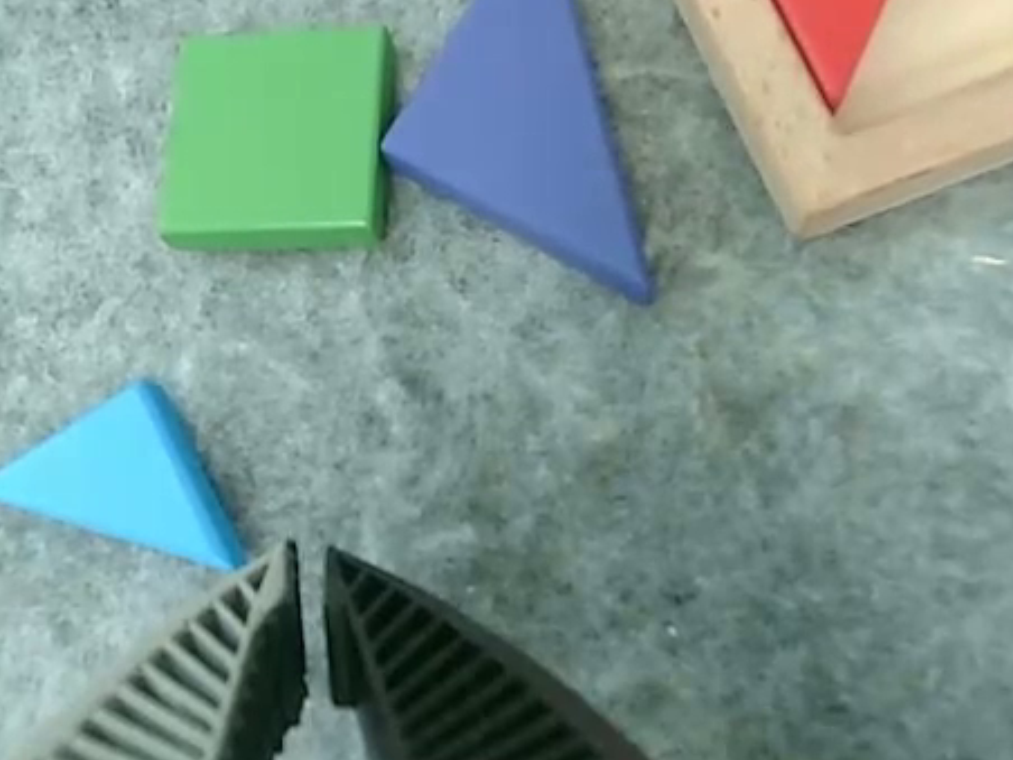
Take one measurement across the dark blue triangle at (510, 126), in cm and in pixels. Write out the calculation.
Physical size: about 3.5 cm
Opposite edges: (390, 163), (600, 100)
Size in the image = sqrt((600 - 390)^2 + (163 - 100)^2) = 219 px
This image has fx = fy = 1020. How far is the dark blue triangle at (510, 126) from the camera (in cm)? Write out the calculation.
Depth = focal length * physical size / size in the image = 1020 * 3.5 / 219 = 16.3 cm
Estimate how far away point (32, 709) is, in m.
0.168
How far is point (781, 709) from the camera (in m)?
0.149
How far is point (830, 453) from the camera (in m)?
0.152
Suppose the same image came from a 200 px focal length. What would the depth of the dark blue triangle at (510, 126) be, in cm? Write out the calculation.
Depth = focal length * physical size / size in the image = 200 * 3.5 / 219 = 3.2 cm
